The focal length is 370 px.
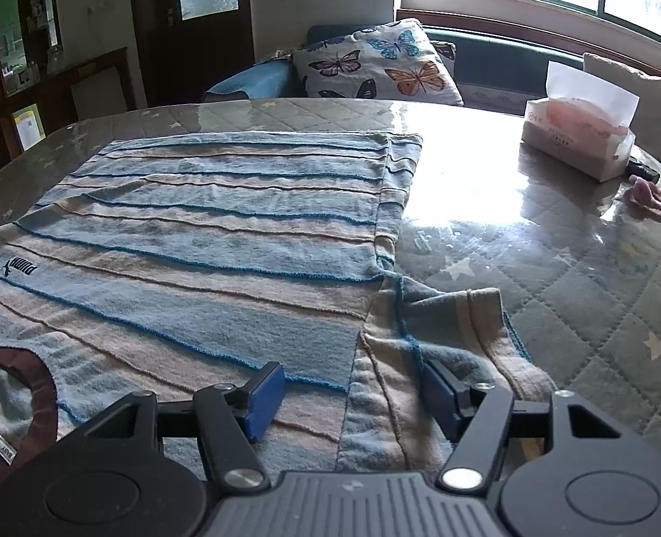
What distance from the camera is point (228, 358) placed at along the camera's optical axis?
17.8 centimetres

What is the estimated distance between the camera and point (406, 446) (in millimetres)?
135

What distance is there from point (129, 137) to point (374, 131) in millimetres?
374

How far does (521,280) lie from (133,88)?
274.9 cm

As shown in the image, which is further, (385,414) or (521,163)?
(521,163)

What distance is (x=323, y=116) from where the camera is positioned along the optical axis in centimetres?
46.8

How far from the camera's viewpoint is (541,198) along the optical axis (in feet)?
0.968

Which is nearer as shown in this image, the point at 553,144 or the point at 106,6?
the point at 553,144

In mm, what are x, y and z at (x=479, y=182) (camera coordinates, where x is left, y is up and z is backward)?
(-135, 79, -314)

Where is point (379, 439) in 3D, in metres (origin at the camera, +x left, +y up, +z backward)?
(-0.019, -0.069, -0.138)

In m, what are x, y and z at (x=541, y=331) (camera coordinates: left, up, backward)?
(-0.118, -0.035, -0.184)

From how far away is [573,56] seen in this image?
4.347 feet

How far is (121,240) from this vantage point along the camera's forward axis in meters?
0.277

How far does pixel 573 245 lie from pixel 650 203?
16.3cm

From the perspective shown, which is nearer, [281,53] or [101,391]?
[101,391]

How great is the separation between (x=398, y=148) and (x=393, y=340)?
25.2cm

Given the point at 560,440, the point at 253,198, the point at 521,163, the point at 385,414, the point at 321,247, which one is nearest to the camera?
the point at 560,440

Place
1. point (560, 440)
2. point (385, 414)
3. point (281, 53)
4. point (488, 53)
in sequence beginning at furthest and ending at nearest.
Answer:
point (281, 53) > point (488, 53) > point (385, 414) > point (560, 440)

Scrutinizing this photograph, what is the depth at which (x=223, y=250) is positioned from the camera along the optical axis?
25.8cm

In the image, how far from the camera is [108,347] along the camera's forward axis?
7.29 inches

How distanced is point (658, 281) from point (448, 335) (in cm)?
19.7

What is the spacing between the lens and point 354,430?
0.142 metres

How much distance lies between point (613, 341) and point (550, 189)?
186 millimetres
